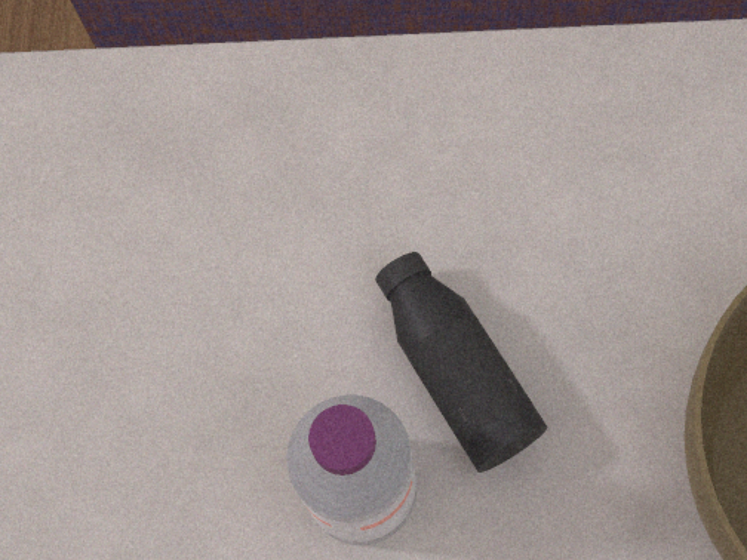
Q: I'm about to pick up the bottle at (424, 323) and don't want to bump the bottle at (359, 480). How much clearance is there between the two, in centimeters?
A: 2.7
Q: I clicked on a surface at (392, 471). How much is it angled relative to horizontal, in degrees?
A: 57
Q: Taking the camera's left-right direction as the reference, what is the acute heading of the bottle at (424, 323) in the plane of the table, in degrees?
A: 60
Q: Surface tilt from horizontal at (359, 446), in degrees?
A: 0
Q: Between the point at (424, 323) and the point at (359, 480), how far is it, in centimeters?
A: 12.1
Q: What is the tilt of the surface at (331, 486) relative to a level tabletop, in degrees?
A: 57
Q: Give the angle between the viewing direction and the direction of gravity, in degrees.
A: 21
